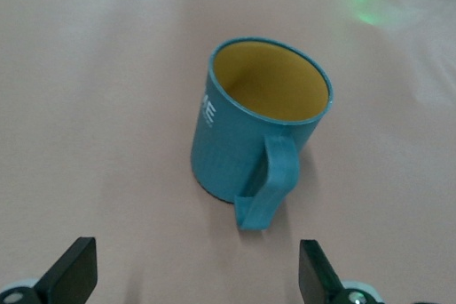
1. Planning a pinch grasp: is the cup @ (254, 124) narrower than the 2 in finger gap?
no
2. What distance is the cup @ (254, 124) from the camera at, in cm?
19.2 cm
